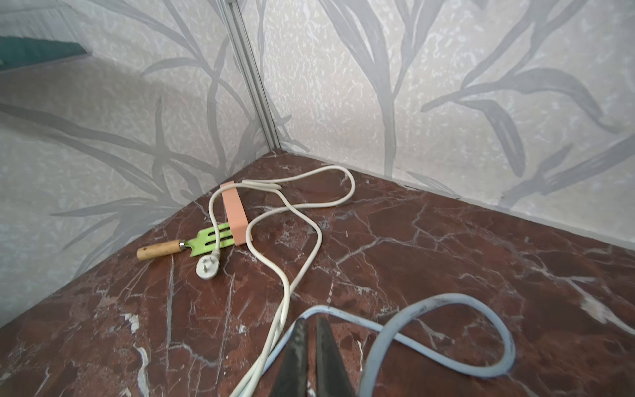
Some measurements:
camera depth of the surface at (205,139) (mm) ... 592
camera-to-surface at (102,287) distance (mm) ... 411
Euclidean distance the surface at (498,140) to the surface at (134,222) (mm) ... 738
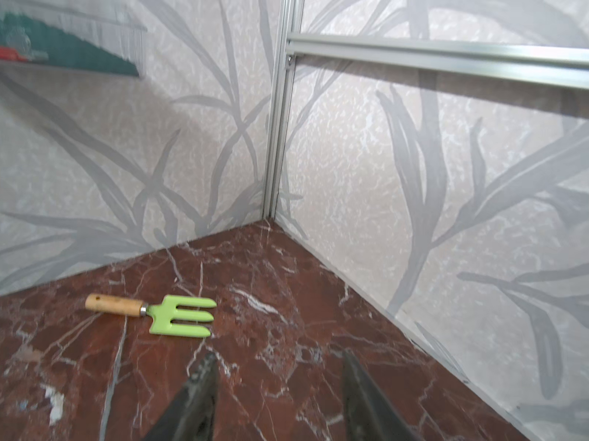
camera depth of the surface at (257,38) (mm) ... 497
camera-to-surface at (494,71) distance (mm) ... 294
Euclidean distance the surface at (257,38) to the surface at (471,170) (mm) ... 446
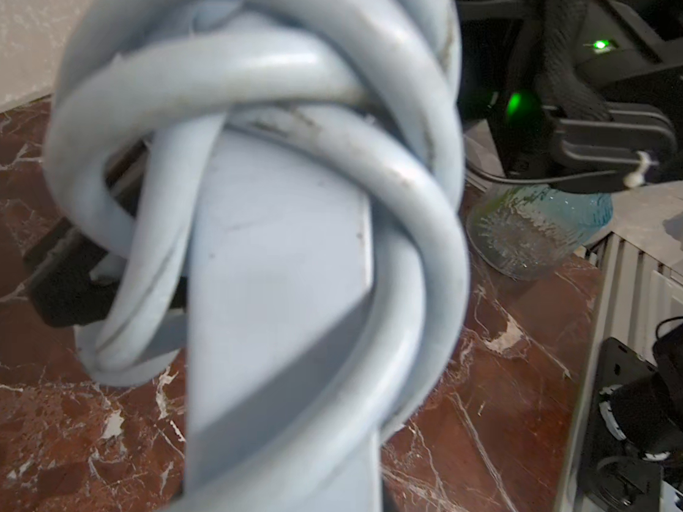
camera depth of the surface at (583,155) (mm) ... 170
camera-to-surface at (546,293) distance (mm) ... 583
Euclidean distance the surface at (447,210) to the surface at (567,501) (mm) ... 459
